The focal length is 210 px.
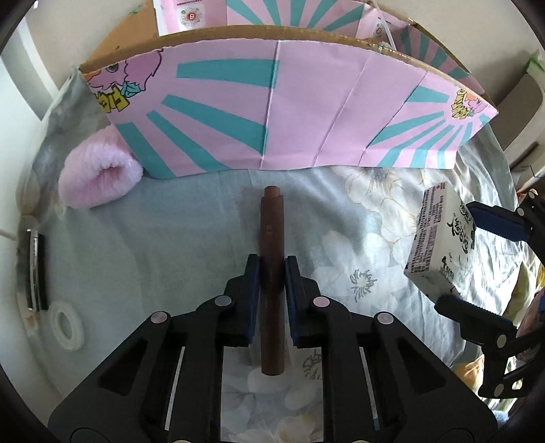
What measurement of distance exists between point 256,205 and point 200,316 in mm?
89

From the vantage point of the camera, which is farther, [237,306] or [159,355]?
[237,306]

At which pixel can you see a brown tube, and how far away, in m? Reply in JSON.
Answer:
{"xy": [271, 238], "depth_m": 0.126}

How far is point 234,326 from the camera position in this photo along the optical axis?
6.7 cm

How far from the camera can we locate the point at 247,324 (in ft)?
0.22

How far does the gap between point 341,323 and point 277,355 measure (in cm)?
6.2

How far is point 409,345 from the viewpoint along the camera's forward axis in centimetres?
5.1

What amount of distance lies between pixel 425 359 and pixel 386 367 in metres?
0.02

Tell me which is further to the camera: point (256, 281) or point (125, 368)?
point (256, 281)

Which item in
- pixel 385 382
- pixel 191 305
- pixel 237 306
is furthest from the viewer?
pixel 191 305

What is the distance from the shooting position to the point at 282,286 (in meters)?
0.12

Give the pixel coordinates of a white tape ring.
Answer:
[66, 325]

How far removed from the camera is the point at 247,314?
73 millimetres

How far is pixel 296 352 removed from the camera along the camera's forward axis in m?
0.11

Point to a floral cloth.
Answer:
[170, 238]

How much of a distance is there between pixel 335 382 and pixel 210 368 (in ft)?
0.11

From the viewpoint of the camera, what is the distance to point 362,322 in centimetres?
7.0

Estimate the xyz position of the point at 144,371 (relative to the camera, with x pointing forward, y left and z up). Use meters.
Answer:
(0.041, 0.037, -0.043)

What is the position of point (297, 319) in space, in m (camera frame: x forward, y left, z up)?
(0.073, -0.010, -0.037)

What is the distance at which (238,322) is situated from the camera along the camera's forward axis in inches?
2.73
